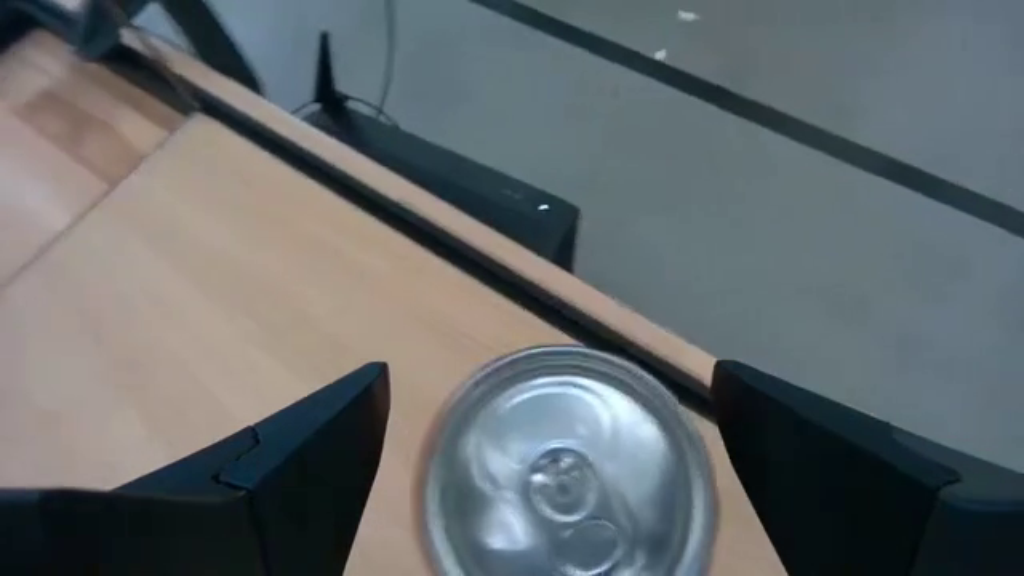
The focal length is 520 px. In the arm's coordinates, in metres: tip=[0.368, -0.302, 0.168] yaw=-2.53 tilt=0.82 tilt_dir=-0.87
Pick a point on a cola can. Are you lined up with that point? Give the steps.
Cola can: at (567, 480)
Going straight down, the gripper lands at: (561, 455)
Error right in the picture ≈ 0.002 m
Error up in the picture ≈ -0.009 m
Picture right, in the arm's axes = (cos(yaw), sin(yaw)) = (cos(-2.53), sin(-2.53)) = (-0.819, -0.574)
Picture up, in the arm's axes = (-sin(yaw), cos(yaw)) = (0.574, -0.819)
Move = error right · picture right + error up · picture up = 0.002 · (-0.819, -0.574) + (-0.009) · (0.574, -0.819) = (-0.007, 0.006) m
New position = tip + move = (0.368, -0.302) + (-0.007, 0.006) = (0.361, -0.296) m
Length of the move = √((-0.007)² + 0.006²) = 0.009 m
Lined up (within 0.02 m)? 0.009 < 0.02, so yes
